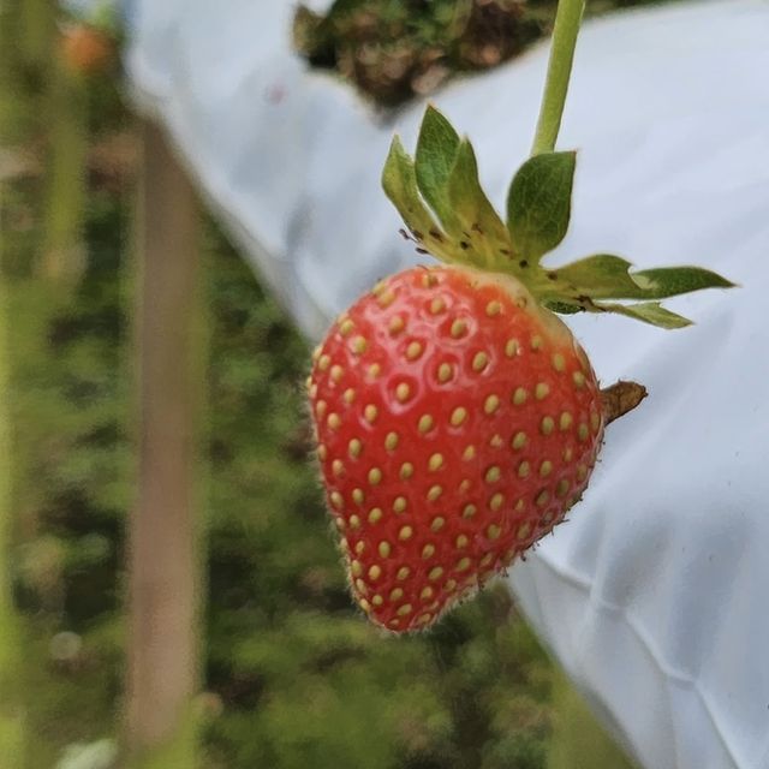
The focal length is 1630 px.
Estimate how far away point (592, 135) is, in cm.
23.7
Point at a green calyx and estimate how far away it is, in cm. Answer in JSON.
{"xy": [526, 230], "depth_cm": 16.4}
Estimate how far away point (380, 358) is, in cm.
17.1
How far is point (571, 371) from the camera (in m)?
0.170
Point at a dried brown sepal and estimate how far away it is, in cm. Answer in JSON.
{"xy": [621, 399], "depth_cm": 17.5}
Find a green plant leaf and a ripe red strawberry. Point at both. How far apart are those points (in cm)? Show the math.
Green plant leaf: at (627, 282), depth ≈ 16.0 cm
Ripe red strawberry: at (468, 381), depth ≈ 16.8 cm
Gap in the image plane ≈ 1.8 cm
Depth gap = 16.8 − 16.0 = 0.8 cm
Total distance = √(gap in the image plane² + depth gap²) = √(1.8² + 0.8²) = 2.0 cm
